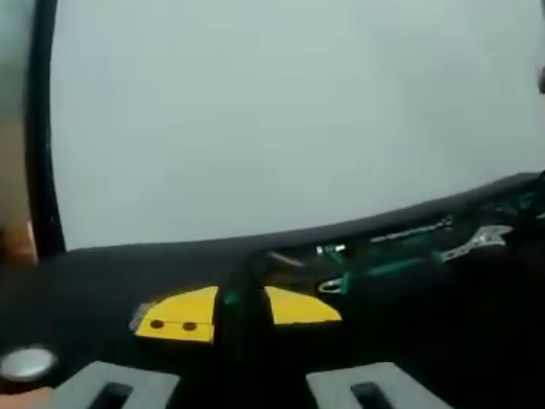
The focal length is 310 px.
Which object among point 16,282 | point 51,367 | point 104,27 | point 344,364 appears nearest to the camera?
point 344,364

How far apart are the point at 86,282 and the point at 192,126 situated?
0.390m

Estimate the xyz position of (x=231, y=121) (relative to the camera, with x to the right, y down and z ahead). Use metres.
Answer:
(-0.084, -0.170, 0.619)

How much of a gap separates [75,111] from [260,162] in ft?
1.520

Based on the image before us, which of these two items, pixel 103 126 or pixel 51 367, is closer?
pixel 51 367

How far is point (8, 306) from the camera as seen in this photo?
251mm

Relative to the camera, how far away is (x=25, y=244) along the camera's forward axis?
55.3 cm

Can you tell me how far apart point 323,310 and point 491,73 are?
843mm

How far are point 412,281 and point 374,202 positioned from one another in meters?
0.456

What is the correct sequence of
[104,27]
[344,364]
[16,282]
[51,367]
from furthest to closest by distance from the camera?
1. [104,27]
2. [16,282]
3. [51,367]
4. [344,364]

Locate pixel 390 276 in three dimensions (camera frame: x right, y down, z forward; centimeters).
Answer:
(9.1, 5.8, 22.4)

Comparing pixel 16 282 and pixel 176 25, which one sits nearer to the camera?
pixel 16 282

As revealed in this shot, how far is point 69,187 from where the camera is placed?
628 mm

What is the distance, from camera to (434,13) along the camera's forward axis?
59.1 centimetres

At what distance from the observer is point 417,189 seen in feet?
2.109

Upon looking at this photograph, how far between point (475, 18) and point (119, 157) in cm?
98.4

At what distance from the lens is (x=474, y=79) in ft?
2.011

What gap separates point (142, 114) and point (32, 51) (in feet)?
1.260

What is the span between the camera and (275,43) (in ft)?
1.969

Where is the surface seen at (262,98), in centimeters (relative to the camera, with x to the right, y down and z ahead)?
(-1.9, -21.8, 61.4)

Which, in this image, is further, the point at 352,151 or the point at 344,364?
the point at 352,151

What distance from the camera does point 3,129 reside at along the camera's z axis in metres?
0.480

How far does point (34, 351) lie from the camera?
16.2 cm
